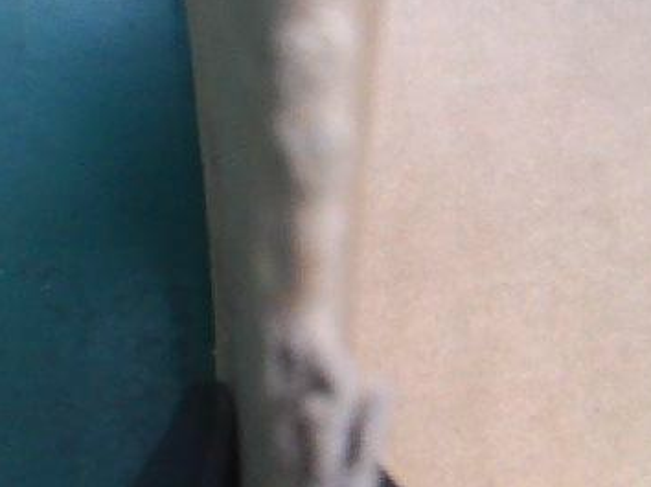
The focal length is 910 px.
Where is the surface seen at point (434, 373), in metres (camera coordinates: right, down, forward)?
(0.023, 0.028, 0.201)

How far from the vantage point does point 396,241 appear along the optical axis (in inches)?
7.59

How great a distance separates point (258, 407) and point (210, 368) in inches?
3.50

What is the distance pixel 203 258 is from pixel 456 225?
0.054 m

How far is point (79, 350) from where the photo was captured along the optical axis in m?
0.192

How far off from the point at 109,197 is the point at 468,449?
0.096m

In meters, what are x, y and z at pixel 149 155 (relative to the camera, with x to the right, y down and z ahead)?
(-0.036, -0.018, 0.185)

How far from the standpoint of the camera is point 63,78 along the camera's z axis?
0.178m

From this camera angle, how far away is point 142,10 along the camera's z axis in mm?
179

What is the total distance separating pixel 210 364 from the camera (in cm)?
19.9

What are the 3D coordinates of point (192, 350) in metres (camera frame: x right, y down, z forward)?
(-0.029, 0.023, 0.197)

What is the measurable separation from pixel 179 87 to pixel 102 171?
2.4 cm

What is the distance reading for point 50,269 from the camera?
18.6 cm

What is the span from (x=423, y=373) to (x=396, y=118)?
0.056 meters

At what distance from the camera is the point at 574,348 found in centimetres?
20.6

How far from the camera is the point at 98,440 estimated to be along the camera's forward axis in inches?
7.77

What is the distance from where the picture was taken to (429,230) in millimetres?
194
